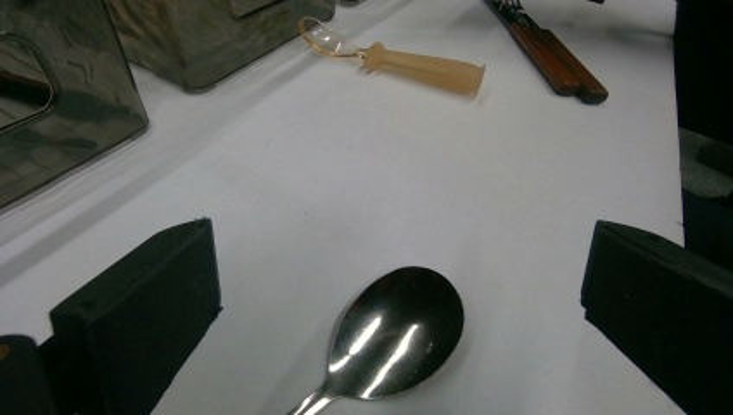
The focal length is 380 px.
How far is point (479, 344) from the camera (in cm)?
14.3
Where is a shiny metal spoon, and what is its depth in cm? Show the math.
Location: (400, 327)
Edges: (342, 321), (408, 387)
Apparent size = sqrt((408 - 342)**2 + (387 - 321)**2) = 93 px
Physical size ~ 3.1 cm
Distance from the camera = focal length * physical size / apparent size = 380 * 3.1 / 93 = 12.7 cm
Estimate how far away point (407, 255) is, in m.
0.165
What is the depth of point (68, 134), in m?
0.160
